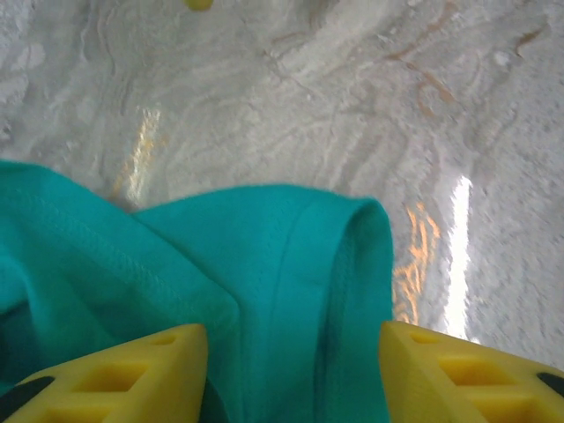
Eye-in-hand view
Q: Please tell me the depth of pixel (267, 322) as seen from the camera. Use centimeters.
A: Approximately 10.6 cm
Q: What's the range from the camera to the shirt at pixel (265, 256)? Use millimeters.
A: Approximately 110 mm
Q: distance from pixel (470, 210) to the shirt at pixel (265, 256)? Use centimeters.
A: Approximately 7.6 cm
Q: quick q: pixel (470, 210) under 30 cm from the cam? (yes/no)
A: Yes
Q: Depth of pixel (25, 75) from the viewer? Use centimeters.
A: Approximately 15.0 cm
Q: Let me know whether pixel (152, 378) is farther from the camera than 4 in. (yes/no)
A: No
